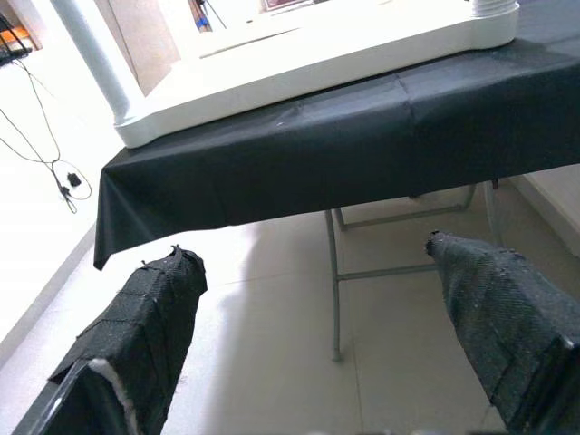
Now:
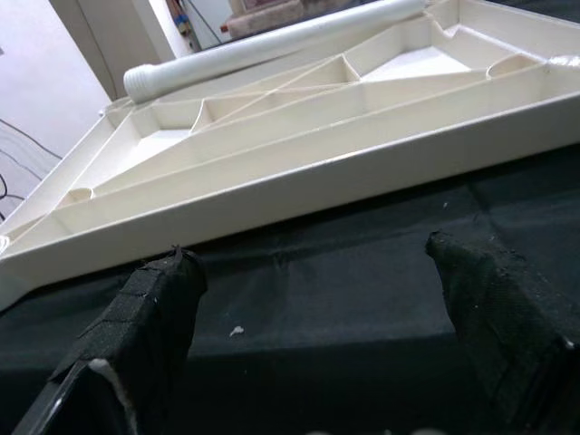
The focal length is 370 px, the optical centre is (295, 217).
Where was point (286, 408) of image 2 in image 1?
[302, 144]
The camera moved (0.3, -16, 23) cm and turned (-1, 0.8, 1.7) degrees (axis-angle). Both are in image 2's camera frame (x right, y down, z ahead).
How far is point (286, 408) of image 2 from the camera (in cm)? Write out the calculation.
Match in image 1: (302, 144)
Lens distortion: small
Corrected for the turn = (302, 144) rotated by (1, -0.8, -1.7) degrees = (295, 137)
Parallax in y = 137 - 408 = -271 px
Pixels from centre = 137 - 217 = -80 px
Depth = (focal length * move down - pixels from centre * move ahead) / parallax = (370 * (-16) - (-80) * 23) / (-271) = (-5920 - (-1840)) / (-271) = -4080 / (-271) = 15.1 cm
